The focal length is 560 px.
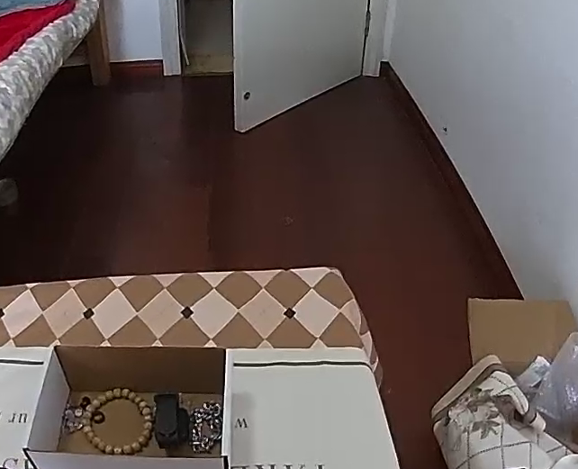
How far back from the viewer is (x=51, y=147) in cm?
183.3

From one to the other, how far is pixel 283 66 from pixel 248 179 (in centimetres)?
51.5

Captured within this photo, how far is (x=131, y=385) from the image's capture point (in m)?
0.538

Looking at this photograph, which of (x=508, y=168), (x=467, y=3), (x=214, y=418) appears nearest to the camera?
(x=214, y=418)

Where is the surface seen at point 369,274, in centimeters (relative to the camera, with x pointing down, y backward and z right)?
(9.7, -139.0, 20.3)

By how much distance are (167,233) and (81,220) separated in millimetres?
269

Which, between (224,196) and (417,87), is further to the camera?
(417,87)

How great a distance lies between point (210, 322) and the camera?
2.067 feet

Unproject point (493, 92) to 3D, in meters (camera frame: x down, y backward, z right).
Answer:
(-0.386, -1.366, 0.537)

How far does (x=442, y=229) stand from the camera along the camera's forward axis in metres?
1.557

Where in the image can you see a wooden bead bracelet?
(121,419)

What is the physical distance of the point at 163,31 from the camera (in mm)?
2203

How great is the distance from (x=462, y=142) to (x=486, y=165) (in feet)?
0.637

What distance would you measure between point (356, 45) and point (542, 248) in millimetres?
1414

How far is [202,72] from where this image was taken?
2.362 m

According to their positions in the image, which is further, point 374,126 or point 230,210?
point 374,126

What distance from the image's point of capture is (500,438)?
2.575 feet

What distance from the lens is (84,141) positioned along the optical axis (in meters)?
1.857
